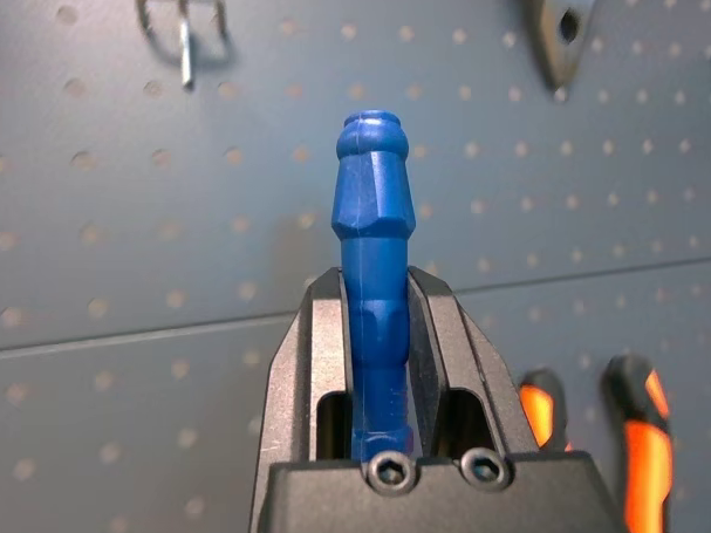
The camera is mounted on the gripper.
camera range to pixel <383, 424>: 7 in.
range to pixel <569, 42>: 9 in.
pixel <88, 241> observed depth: 6 in.
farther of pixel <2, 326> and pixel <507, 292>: Pixel <507, 292>.
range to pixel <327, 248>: 7 in.
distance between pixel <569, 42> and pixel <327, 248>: 6 in.
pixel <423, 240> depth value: 8 in.
